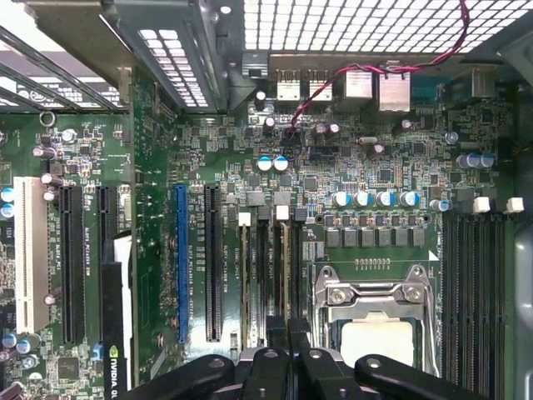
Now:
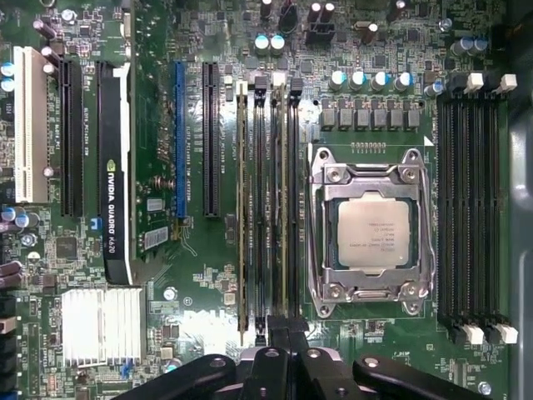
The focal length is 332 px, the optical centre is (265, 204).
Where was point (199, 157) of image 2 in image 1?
[202, 276]
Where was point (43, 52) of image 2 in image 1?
[43, 180]
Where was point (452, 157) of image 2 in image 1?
[457, 272]
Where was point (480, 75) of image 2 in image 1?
[486, 199]
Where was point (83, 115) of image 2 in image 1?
[84, 235]
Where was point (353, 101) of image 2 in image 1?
[357, 217]
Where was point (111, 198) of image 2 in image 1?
[114, 384]
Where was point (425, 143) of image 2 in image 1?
[430, 258]
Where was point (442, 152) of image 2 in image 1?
[447, 268]
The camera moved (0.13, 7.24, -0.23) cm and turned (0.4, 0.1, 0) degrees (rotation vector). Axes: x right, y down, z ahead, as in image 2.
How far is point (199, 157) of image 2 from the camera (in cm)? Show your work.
Same point in image 1: (202, 276)
Lens distortion: small
Corrected for the turn = (202, 276) rotated by (-0.4, -0.1, 0) degrees = (201, 278)
Disparity in y = 278 - 157 = 121 px
Pixels from centre = 278 - 204 = 74 px
Depth = (focal length * move down - pixels from centre * move ahead) / disparity = (332 * 7.24 - 74 * (-0.23)) / 121 = (2403.68 - (-17.02)) / 121 = 2420.7 / 121 = 20.0 cm
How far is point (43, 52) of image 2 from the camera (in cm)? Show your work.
Same point in image 1: (43, 180)
Lens distortion: small
Corrected for the turn = (43, 180) rotated by (-0.4, -0.1, 0) degrees = (42, 182)
Disparity in y = 182 - 52 = 130 px
Pixels from centre = 182 - 204 = -22 px
Depth = (focal length * move down - pixels from centre * move ahead) / disparity = (332 * 7.24 - (-22) * (-0.23)) / 130 = (2403.68 - 5.06) / 130 = 2398.62 / 130 = 18.5 cm
